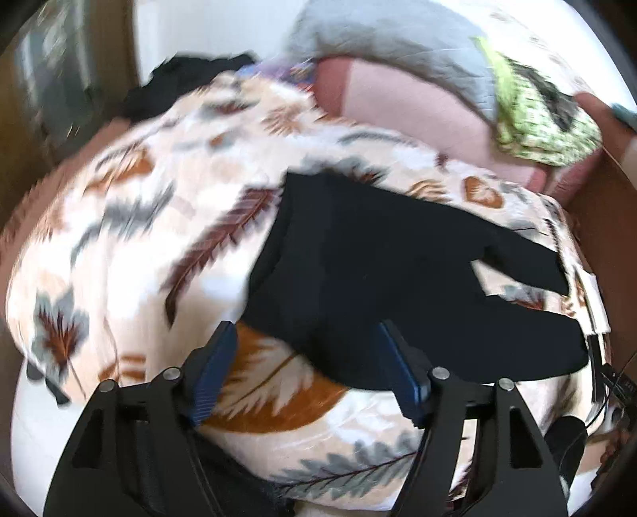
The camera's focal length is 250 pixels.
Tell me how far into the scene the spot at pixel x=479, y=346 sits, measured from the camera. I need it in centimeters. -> 21.6
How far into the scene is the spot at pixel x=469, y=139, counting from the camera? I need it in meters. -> 0.500
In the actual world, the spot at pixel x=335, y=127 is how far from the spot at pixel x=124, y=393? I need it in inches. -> 22.1
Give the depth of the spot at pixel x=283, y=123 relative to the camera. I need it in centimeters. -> 46.2
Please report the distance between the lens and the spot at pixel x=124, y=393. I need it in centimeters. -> 5.9
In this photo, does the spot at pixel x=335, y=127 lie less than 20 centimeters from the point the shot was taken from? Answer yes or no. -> No
